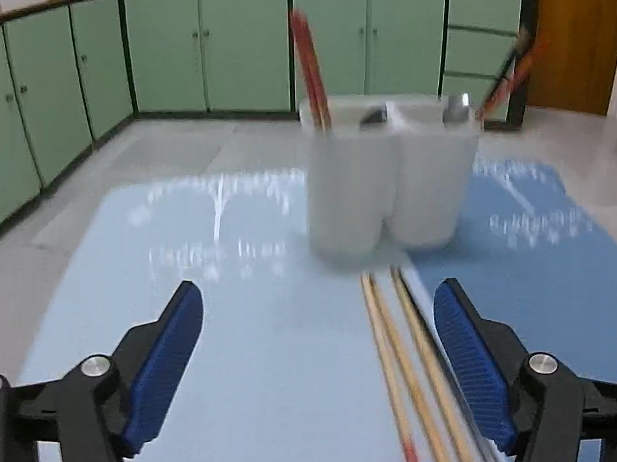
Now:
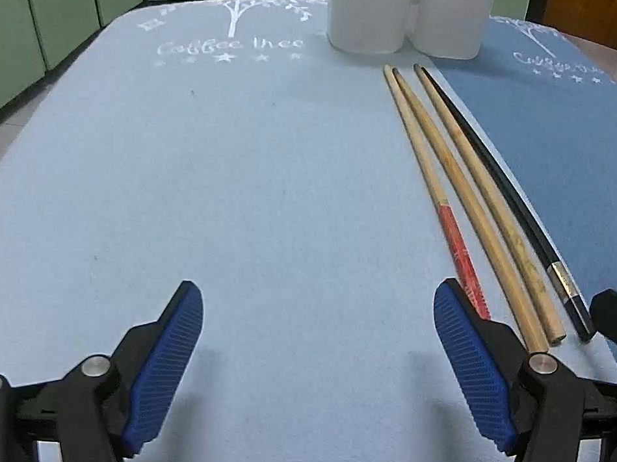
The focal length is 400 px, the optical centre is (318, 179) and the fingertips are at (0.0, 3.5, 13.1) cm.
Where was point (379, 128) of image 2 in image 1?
[355, 357]
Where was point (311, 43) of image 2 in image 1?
[292, 246]
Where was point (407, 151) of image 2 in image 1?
[381, 383]
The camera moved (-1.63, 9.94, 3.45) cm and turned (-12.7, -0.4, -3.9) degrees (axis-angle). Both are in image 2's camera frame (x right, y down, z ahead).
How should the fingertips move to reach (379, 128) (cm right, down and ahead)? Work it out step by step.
In image 1: (355, 357)
Lens distortion: too large to triangulate
Estimated depth ≈ 24.6 cm
Right of the camera = (x − centre x) × depth / focal length = (379 − 318) × 24.6 / 400 = 3.8 cm
Down from the camera = (y − centre y) × depth / focal length = (128 − 179) × 24.6 / 400 = -3.1 cm
From the fingertips = (right, down, depth) − fingertips = (3.8, -3.1, 24.6) − (0.0, 3.5, 13.1) = (3.8, -6.6, 11.5) cm
Between the fingers? no
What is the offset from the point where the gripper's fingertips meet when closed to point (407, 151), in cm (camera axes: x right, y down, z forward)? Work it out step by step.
In image 1: (381, 383)
Lens distortion: too large to triangulate
Estimated depth ≈ 22.9 cm
Right of the camera = (x − centre x) × depth / focal length = (407 − 318) × 22.9 / 400 = 5.1 cm
Down from the camera = (y − centre y) × depth / focal length = (151 − 179) × 22.9 / 400 = -1.6 cm
From the fingertips = (right, down, depth) − fingertips = (5.1, -1.6, 22.9) − (0.0, 3.5, 13.1) = (5.1, -5.1, 9.8) cm
Between the fingers? no
